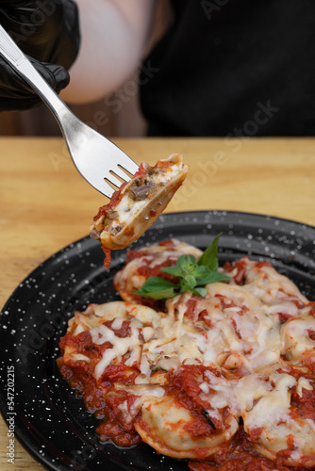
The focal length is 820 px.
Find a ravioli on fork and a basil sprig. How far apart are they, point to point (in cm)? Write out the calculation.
Ravioli on fork: at (138, 203), depth ≈ 43.5 cm
Basil sprig: at (186, 276), depth ≈ 47.6 cm
Gap across the image ≈ 4.9 cm
Depth gap = 47.6 - 43.5 = 4.1 cm
Total distance = √(gap across the image² + depth gap²) = √(4.9² + 4.1²) = 6.4 cm
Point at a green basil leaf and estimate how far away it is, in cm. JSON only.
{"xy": [210, 255], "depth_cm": 49.3}
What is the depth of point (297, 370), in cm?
43.5
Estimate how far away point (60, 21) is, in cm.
53.4
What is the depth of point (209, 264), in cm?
49.3
